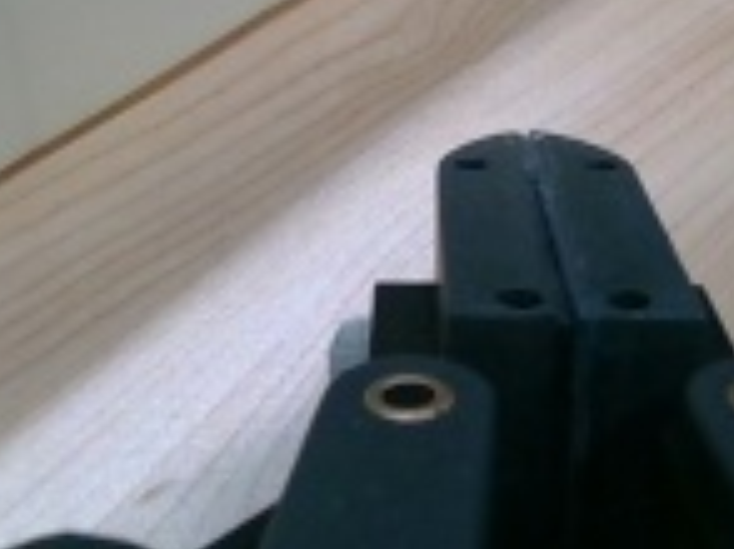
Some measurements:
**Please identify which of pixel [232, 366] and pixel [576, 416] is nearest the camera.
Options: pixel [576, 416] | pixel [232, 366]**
pixel [576, 416]

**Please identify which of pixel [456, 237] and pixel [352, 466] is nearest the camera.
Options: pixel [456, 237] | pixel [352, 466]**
pixel [352, 466]

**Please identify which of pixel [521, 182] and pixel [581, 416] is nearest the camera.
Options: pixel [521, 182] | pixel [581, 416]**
pixel [581, 416]

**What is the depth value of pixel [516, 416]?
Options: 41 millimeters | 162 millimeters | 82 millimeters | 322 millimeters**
82 millimeters

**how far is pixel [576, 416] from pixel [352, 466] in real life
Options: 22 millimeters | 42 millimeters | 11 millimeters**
22 millimeters

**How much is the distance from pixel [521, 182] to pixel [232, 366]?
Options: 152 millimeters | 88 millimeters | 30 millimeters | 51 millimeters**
88 millimeters

